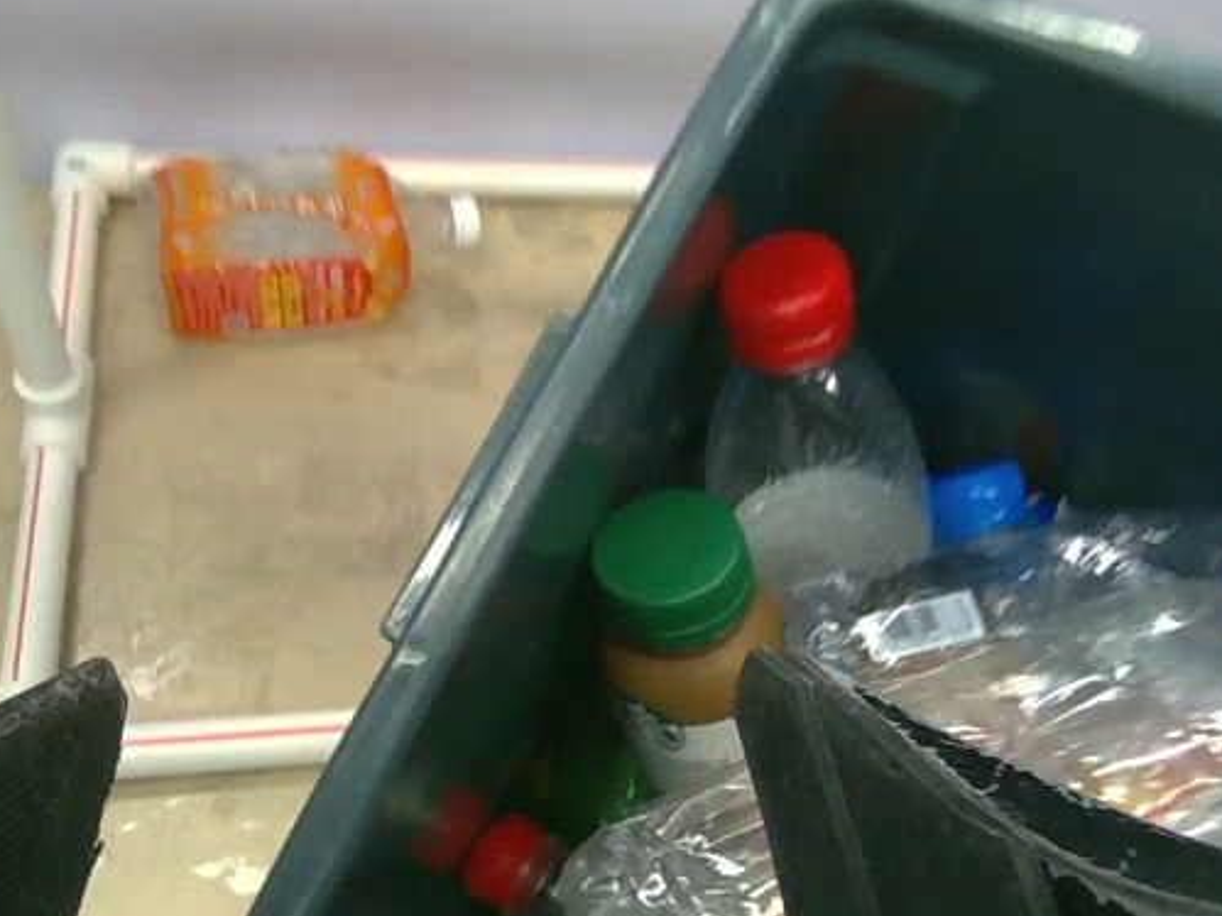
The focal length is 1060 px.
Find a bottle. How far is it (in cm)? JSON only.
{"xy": [694, 618], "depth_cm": 26.1}
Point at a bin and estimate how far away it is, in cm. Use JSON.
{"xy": [1193, 290], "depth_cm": 25.5}
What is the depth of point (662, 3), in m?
0.647
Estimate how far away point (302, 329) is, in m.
0.646
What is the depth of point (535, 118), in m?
0.707
